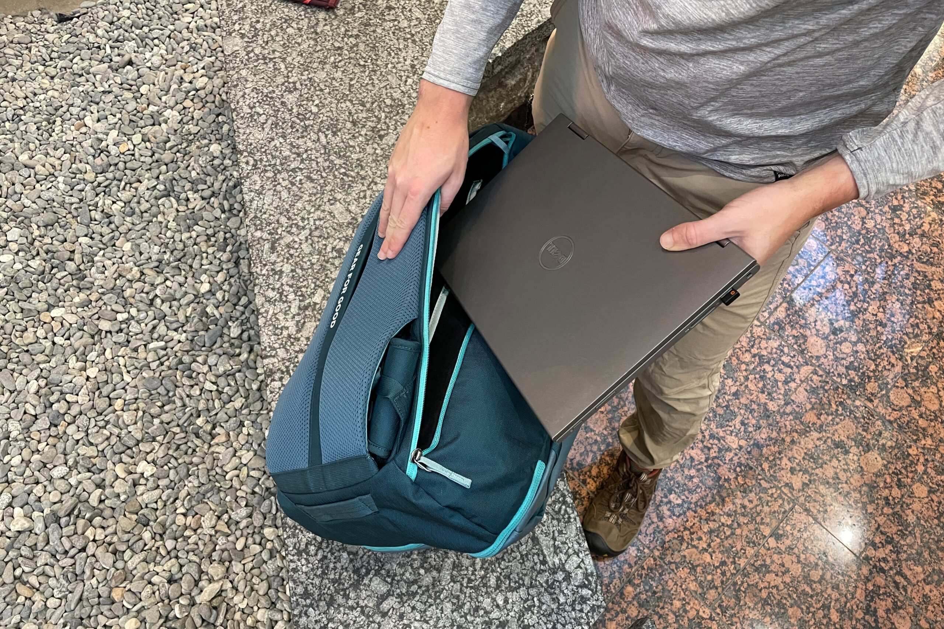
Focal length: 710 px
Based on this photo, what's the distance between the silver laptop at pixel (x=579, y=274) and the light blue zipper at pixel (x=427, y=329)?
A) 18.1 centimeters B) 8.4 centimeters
A
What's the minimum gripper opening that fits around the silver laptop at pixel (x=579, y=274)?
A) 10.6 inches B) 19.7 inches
A
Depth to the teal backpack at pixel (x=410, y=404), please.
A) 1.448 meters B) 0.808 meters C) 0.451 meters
B
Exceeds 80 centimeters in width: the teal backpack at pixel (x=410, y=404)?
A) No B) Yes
A
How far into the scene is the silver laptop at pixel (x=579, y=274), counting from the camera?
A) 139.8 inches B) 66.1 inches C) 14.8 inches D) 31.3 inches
D
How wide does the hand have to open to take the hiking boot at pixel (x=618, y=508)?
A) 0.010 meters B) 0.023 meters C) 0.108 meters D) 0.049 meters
C
